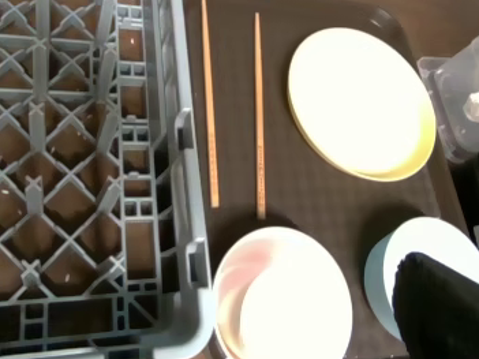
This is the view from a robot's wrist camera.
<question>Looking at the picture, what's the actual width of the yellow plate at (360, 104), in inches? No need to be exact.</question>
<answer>7 in</answer>
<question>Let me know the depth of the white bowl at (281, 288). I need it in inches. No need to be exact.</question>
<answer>15 in</answer>
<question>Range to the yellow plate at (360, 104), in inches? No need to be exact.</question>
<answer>20 in</answer>
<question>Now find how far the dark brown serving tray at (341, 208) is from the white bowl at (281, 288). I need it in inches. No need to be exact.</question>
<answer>4 in</answer>
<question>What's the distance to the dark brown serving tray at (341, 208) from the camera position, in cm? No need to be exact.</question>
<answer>45 cm</answer>
